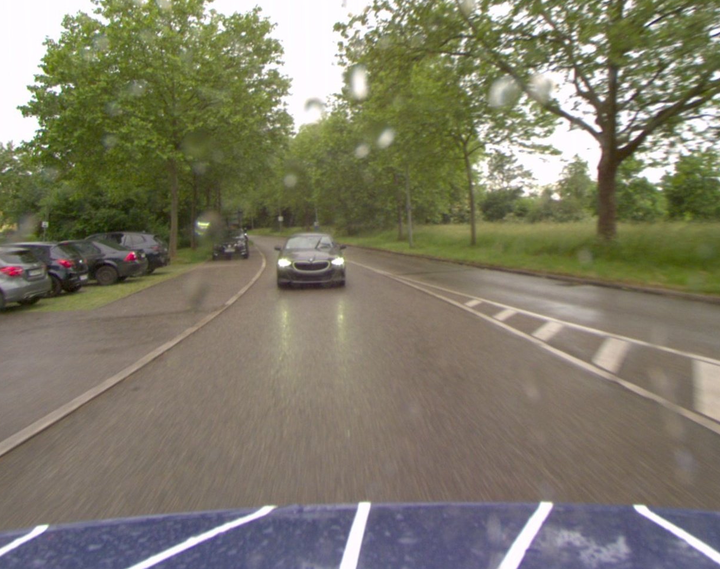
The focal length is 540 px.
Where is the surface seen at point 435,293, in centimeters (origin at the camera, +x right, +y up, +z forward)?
(192, -17, 1352)

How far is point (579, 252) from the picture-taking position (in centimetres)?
1710

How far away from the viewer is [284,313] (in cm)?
1133

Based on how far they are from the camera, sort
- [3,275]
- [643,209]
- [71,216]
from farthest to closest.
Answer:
[643,209], [71,216], [3,275]

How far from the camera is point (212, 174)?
38.4 metres

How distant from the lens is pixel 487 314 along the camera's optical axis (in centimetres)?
1008

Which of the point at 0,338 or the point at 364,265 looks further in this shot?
the point at 364,265

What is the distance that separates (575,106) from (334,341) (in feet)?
54.9

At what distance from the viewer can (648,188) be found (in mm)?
50874

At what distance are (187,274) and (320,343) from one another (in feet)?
45.0

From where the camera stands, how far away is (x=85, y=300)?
14.1m

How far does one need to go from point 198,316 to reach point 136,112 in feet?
44.6

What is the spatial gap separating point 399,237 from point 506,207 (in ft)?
147

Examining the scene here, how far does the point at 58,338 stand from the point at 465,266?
14458mm

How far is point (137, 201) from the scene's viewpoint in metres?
38.9

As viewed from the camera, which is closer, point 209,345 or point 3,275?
point 209,345

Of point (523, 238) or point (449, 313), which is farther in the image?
point (523, 238)

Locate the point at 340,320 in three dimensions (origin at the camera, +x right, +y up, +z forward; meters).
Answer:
(-0.35, -0.64, 10.22)

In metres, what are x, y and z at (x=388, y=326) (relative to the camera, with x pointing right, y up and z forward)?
(0.52, -0.69, 9.49)

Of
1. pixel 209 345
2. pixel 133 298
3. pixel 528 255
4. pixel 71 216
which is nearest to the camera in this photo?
pixel 209 345

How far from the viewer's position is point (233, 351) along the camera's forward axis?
26.1 feet

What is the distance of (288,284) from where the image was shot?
14.2 metres

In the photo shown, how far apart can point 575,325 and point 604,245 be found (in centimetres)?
857
